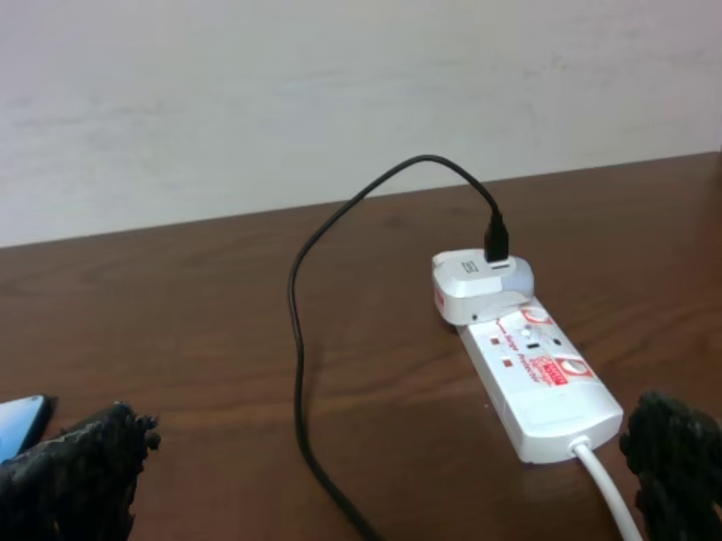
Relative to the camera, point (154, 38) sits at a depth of 507 mm.
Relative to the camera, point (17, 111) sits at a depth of 529 mm.
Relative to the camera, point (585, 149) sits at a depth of 624 mm.
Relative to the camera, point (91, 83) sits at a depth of 522 mm.
